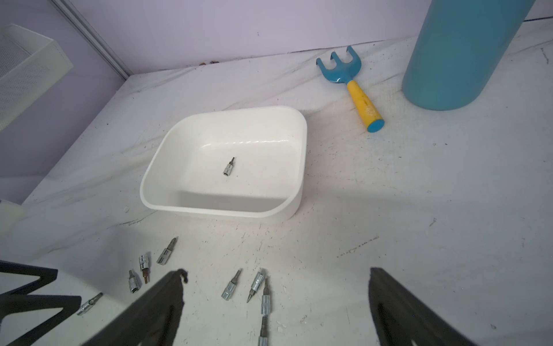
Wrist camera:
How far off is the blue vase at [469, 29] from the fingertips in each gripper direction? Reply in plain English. That's 20.9 cm to the right, 12.0 cm up and 18.7 cm forward.
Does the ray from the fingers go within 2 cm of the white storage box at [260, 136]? no
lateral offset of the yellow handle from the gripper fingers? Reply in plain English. 14.4 cm to the right, approximately.
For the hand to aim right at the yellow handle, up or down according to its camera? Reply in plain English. Shift up, then it points at the yellow handle.
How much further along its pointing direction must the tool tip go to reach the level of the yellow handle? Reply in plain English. Around 22.8 cm forward.
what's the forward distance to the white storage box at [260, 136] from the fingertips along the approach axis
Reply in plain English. Estimated 26.9 cm.
